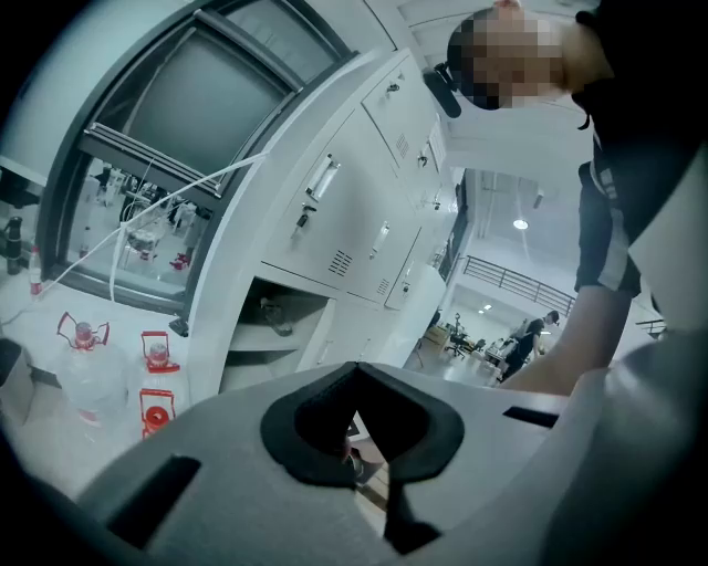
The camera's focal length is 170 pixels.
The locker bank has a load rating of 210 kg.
Operator: How much distance separates the camera from the spot at pixel (496, 306)? Tell me briefly.
Robot: 184.1 inches or so.
Operator: ok so the spot at pixel (395, 274) and the spot at pixel (433, 259), which one is further away from the camera in this shot
Tell me briefly.
Robot: It would be the spot at pixel (433, 259).
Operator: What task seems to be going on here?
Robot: Someone seems to be holding or adjusting the device the camera is on, but the exact task isn't clear.
Operator: How far into the scene is the white locker bank at (364, 210), counting from the camera? Tell me briefly.
Robot: Roughly 17.8 inches from the viewpoint.
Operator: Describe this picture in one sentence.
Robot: A tilted wide-angle view shows a person in a dark short-sleeved top beside white lockers, with large clear water bottles near a window and people working in the background.
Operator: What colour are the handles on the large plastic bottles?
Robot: The handles are red.
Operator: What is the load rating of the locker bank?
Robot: The locker bank's load rating is 210 kg.
Operator: How far away from the viewer does the spot at pixel (472, 200) sit? Tell me briefly.
Robot: The depth is 176.0 inches.
